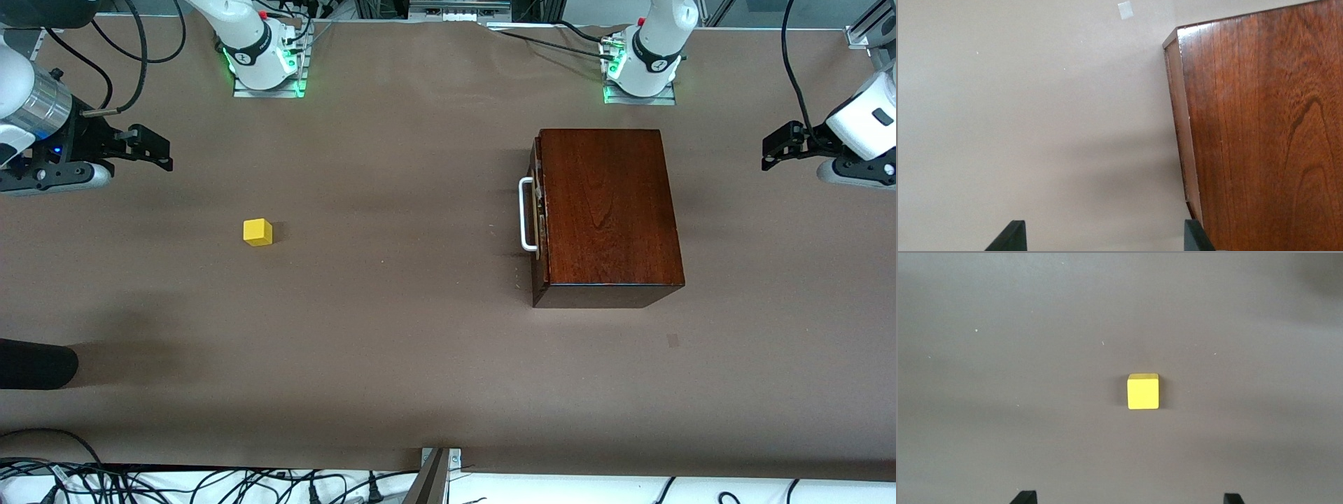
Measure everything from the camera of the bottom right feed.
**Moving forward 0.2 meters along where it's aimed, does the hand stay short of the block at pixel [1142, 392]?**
yep

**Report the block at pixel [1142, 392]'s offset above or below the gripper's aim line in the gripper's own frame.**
Estimate: 0.009 meters up.

